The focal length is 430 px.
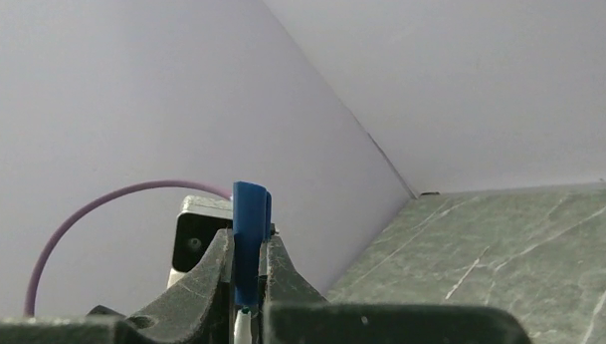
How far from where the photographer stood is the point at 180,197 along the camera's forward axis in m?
0.758

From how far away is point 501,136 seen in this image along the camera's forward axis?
2.292 ft

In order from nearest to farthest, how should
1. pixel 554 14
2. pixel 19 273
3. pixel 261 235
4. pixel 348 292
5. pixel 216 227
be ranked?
pixel 261 235 < pixel 216 227 < pixel 554 14 < pixel 19 273 < pixel 348 292

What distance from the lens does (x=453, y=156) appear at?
2.648 ft

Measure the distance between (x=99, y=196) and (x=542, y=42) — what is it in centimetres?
68.2

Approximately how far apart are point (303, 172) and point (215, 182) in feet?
0.599

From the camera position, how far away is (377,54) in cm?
76.2

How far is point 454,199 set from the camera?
824 mm

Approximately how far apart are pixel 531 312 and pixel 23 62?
0.810 metres

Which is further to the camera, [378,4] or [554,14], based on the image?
[378,4]

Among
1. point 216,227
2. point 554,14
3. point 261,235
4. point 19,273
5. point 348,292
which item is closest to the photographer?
point 261,235

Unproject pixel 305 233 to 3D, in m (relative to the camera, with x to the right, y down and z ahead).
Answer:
(0.004, 0.123, 0.856)

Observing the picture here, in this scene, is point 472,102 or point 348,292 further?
point 348,292

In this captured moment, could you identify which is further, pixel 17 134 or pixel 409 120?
pixel 409 120

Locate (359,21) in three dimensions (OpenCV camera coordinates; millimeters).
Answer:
(93, -249, 737)

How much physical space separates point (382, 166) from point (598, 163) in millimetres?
409

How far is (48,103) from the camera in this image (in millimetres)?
686

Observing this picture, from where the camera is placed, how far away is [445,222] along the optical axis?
77.5cm

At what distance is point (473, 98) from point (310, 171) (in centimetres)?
32.9

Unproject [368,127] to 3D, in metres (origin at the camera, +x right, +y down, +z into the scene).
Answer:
(0.136, -0.093, 0.925)

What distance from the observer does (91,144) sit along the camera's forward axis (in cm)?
70.6

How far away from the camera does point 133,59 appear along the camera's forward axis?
75.1cm

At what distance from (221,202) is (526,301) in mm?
424
